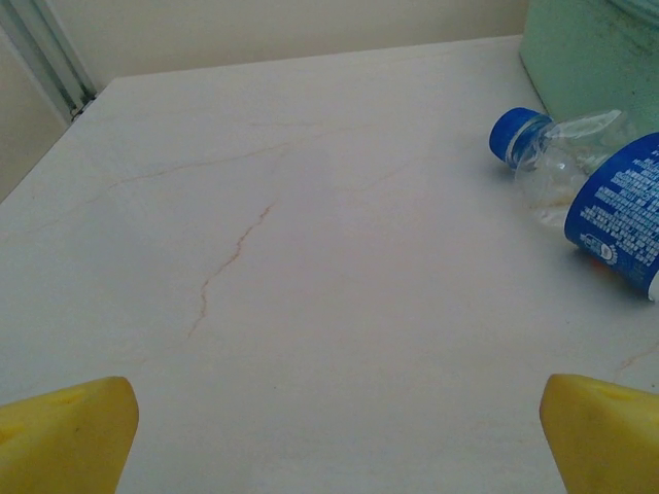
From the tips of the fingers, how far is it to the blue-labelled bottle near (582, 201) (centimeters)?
14.3 centimeters
